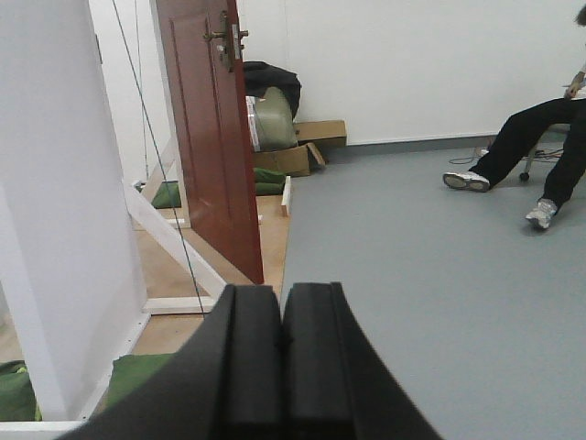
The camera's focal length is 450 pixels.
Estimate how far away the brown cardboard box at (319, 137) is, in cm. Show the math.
Physical size ≈ 22.3 cm
Opposite edges: (319, 121), (320, 147)
Apparent size = √((320 − 319)² + (147 − 121)²) = 26 px
Depth = focal length × physical size / apparent size = 450 × 22.3 / 26 = 386.0 cm
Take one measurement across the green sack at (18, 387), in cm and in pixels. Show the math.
Physical size ≈ 18.6 cm
Opposite edges: (18, 360), (18, 421)
Apparent size = 421 − 360 = 61 px
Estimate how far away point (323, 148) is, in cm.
385.5
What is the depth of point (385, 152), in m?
4.072
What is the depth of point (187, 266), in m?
1.762
